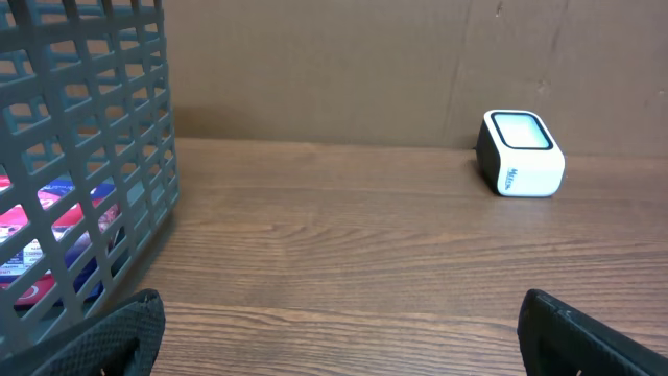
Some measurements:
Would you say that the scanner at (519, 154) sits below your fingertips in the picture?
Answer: no
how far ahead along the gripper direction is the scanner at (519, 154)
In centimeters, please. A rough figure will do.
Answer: 36
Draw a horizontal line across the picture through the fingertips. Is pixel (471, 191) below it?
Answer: no
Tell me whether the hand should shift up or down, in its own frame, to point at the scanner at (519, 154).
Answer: down
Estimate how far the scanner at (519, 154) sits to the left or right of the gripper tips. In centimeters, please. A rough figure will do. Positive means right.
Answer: 25
